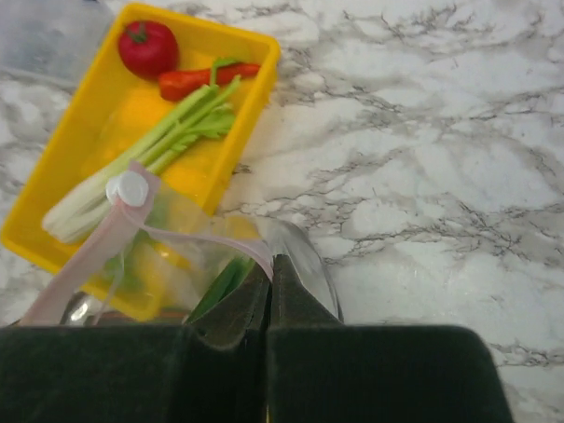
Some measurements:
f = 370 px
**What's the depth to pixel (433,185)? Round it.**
Around 43 centimetres

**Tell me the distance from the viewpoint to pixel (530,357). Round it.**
Around 37 centimetres

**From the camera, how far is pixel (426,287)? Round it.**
Around 41 centimetres

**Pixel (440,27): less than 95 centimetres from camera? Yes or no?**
Yes

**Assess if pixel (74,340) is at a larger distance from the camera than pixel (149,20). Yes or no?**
No

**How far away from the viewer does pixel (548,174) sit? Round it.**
Around 41 centimetres

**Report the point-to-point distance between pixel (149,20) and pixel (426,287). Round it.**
Around 50 centimetres

